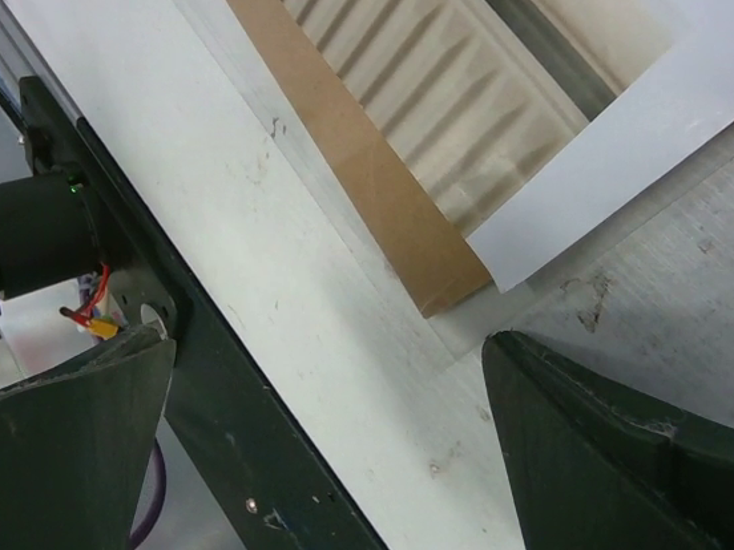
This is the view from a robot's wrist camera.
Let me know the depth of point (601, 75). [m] ~0.114 m
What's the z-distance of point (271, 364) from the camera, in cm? ~25.0 cm
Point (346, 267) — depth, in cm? ~19.1 cm
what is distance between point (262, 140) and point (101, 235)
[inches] ~6.6 in
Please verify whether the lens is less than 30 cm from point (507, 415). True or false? True
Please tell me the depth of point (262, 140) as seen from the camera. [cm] ~20.1 cm
